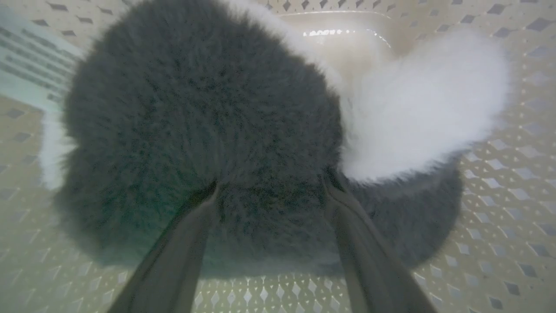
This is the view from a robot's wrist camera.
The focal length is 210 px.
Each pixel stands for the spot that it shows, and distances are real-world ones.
### How far is point (x=482, y=12) away from point (x=321, y=34)? Tell me briefly.
Best guess: 97 mm.

### closer to camera: point (x=71, y=282) or point (x=482, y=12)? Answer in a sentence.
Point (x=482, y=12) sits closer.

### Need depth of point (x=429, y=17) from the camera. Tell me briefly.
About 127 mm from the camera.

### Give me the depth of point (x=320, y=33). Tell me briefly.
About 163 mm from the camera.

### How far away from the viewer does point (x=484, y=252) sit? Answer in a sentence.
The depth is 113 mm.

